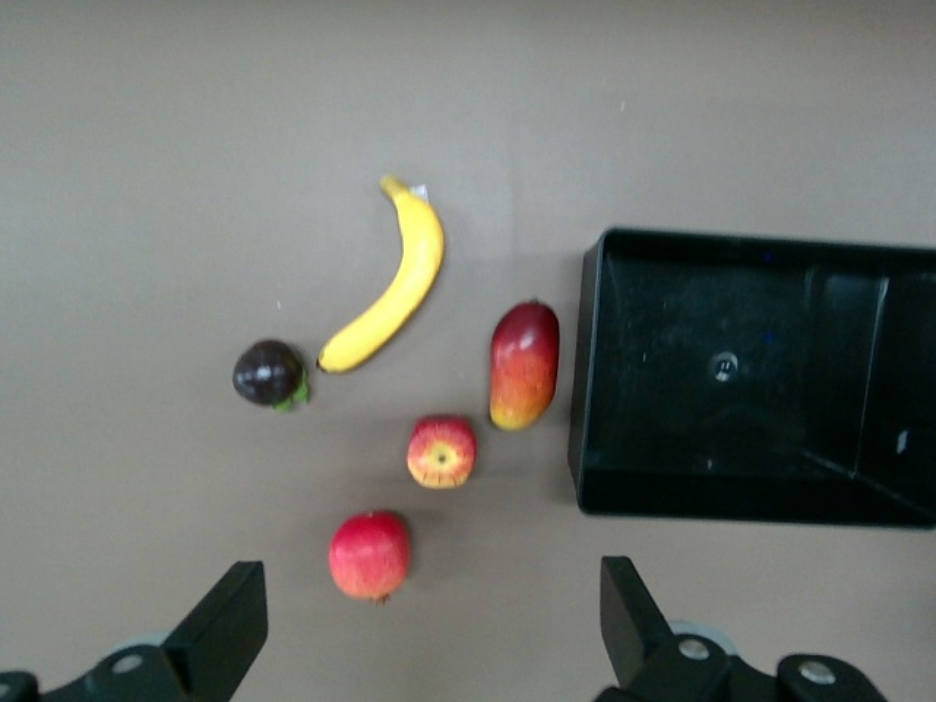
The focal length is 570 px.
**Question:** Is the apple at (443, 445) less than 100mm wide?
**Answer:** Yes

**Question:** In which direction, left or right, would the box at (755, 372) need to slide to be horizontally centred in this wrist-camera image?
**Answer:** Left

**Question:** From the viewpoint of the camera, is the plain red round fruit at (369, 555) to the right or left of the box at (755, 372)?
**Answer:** Left

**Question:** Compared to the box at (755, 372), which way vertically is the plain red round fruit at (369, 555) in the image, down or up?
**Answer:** Down

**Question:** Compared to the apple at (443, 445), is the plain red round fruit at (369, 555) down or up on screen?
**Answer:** Down

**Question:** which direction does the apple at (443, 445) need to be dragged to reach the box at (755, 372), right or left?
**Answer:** Right

